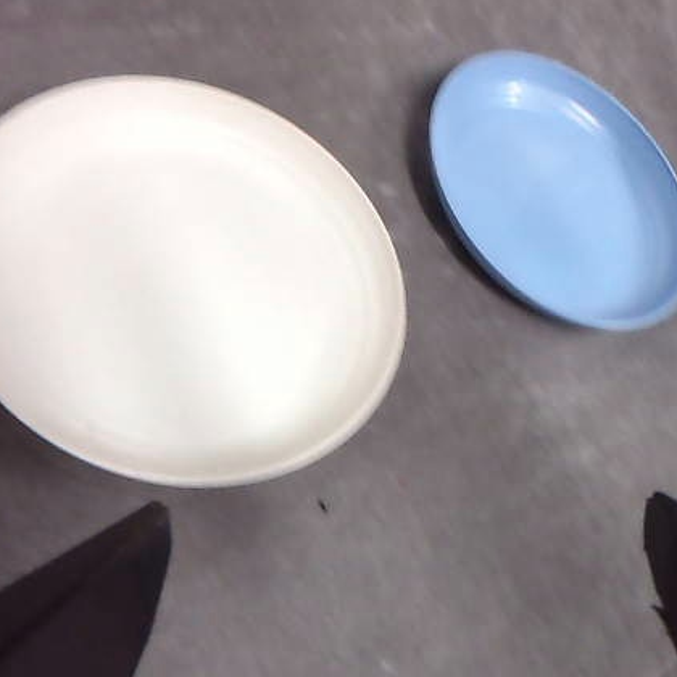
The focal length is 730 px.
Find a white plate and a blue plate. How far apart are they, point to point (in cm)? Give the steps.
White plate: at (170, 278), depth: about 34.9 cm
Blue plate: at (561, 192), depth: about 49.7 cm
Gap across the image: about 22.8 cm
Depth gap = 49.7 - 34.9 = 14.8 cm
Straight-line distance = sqrt(gap across the image^2 + depth gap^2) = sqrt(22.8^2 + 14.8^2) = 27.2 cm
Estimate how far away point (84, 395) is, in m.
0.31
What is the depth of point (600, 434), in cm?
43.0
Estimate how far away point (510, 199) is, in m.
0.47
